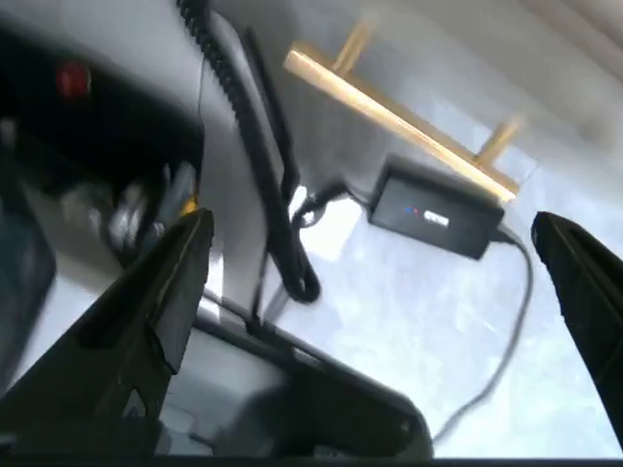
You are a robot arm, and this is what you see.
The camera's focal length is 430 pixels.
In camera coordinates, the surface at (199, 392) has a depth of 11.4 in.
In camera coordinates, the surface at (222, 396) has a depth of 11.5 in.
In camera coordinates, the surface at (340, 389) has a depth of 11.9 in.
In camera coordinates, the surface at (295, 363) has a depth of 11.7 in.
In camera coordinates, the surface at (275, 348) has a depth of 11.7 in.
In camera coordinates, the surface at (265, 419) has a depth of 11.7 in.
